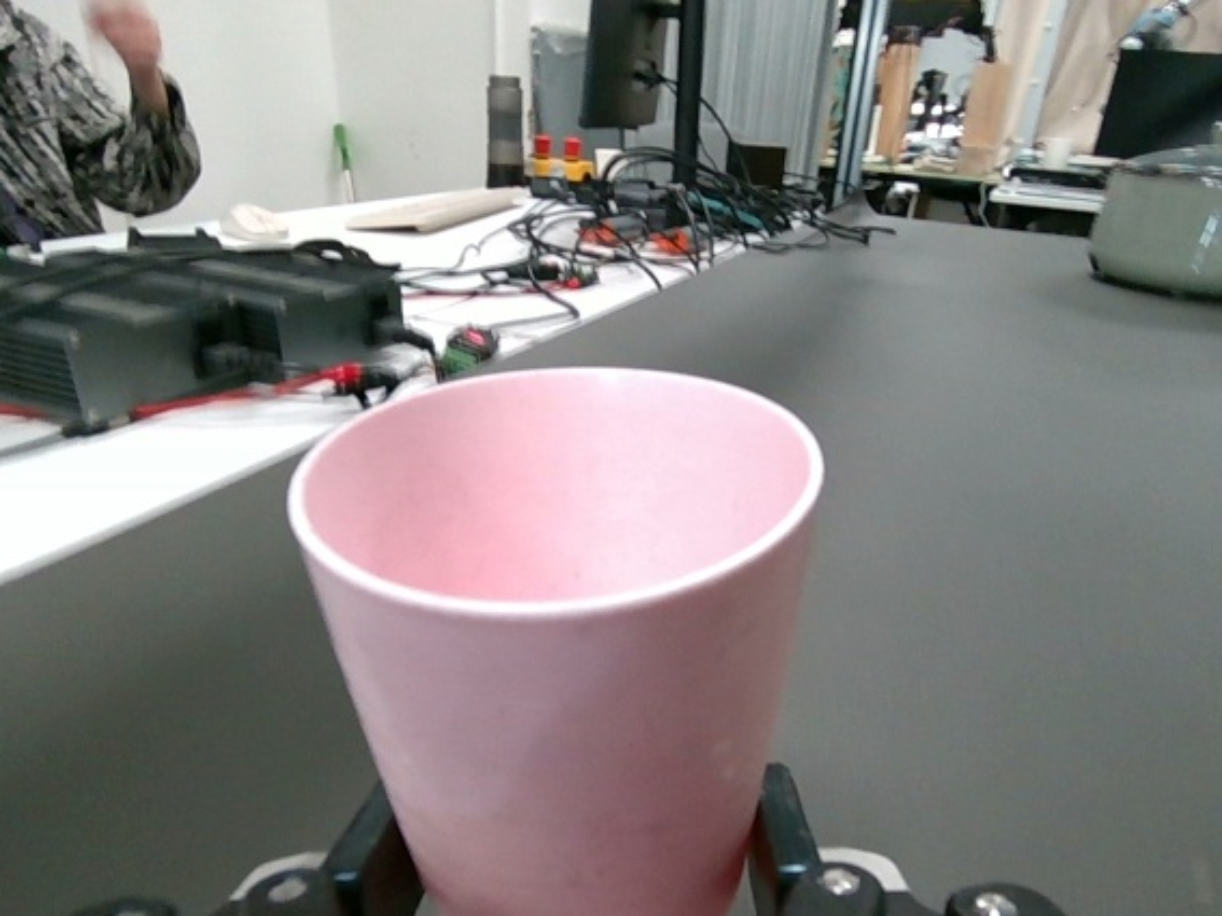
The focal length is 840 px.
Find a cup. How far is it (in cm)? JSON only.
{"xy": [557, 559], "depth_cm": 15.1}
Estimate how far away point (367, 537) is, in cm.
12.2
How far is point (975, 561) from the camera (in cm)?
38.7
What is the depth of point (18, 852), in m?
0.215
